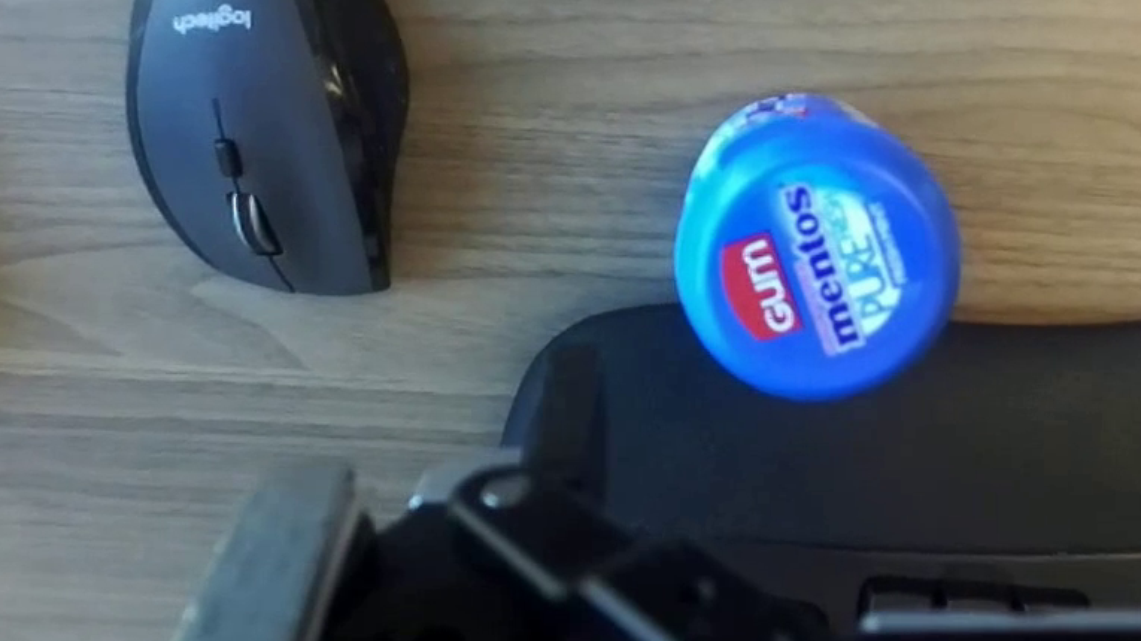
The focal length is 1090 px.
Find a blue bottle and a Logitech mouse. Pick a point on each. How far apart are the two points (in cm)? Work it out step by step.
Blue bottle: at (819, 245), depth ≈ 20.1 cm
Logitech mouse: at (269, 88), depth ≈ 26.9 cm
Gap in the image plane ≈ 13.4 cm
Depth gap = 26.9 - 20.1 = 6.8 cm
Distance = √(gap in the image plane² + depth gap²) = √(13.4² + 6.8²) = 15.0 cm
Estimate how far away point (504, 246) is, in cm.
31.2
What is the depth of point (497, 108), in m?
0.304
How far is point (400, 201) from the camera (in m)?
0.311
